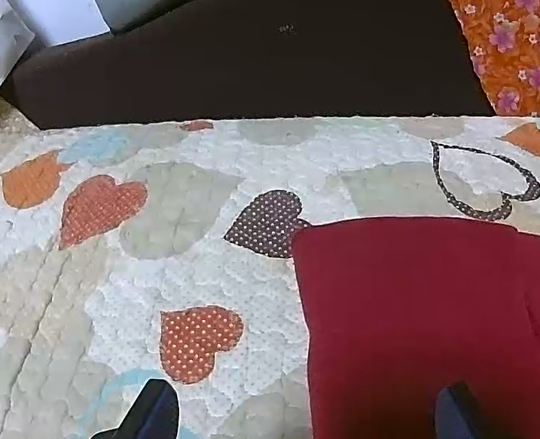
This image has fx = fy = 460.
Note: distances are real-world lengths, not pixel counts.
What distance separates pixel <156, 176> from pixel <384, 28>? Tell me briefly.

About 30.1 cm apart.

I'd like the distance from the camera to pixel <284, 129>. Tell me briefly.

Around 50.3 cm.

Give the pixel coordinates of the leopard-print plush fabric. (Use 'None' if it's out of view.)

None

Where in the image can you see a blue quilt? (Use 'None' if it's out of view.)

None

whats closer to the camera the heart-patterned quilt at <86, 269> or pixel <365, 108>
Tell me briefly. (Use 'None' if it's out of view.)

Pretty sure it's the heart-patterned quilt at <86, 269>.

